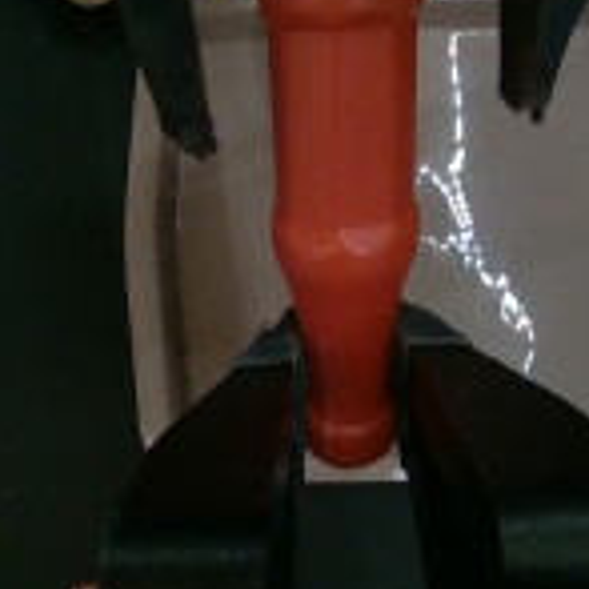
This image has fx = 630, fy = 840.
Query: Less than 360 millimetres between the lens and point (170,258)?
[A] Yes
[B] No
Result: A
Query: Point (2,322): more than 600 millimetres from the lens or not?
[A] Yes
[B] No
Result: B
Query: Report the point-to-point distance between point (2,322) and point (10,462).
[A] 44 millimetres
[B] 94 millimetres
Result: A
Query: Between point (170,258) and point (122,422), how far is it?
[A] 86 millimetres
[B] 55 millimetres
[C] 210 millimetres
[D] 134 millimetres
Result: B
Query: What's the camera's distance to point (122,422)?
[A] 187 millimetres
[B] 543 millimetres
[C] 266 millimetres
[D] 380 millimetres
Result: C
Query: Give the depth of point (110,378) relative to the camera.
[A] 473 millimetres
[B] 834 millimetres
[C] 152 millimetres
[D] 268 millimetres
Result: D
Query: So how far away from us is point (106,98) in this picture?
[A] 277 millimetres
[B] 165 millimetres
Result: A
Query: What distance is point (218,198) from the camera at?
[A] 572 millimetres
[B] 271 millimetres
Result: B
